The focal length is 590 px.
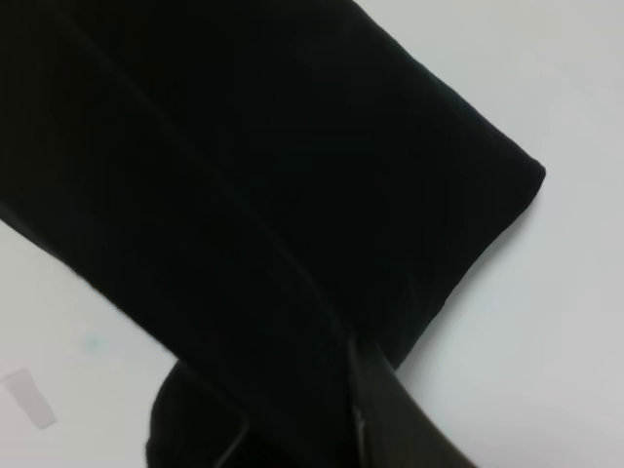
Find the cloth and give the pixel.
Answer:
(245, 195)

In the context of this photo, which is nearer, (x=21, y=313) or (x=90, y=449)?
(x=90, y=449)

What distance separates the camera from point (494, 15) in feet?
0.962

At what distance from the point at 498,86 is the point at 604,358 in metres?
0.155

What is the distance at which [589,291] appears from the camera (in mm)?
316

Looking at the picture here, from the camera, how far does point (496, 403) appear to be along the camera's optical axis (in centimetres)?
31.1

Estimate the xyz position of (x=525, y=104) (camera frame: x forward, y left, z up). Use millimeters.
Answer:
(300, -106, 65)

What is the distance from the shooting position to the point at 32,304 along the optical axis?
263 mm

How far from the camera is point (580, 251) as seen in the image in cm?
31.3

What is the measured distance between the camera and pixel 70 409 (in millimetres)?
268

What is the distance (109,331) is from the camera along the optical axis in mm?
270

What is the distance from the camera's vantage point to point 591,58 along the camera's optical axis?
305 millimetres

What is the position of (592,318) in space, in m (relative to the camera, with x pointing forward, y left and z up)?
(0.318, -0.147, -0.044)

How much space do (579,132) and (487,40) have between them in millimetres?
68

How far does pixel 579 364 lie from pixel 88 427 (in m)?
0.291

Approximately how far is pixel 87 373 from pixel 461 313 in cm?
18.2

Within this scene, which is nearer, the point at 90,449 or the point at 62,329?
the point at 90,449
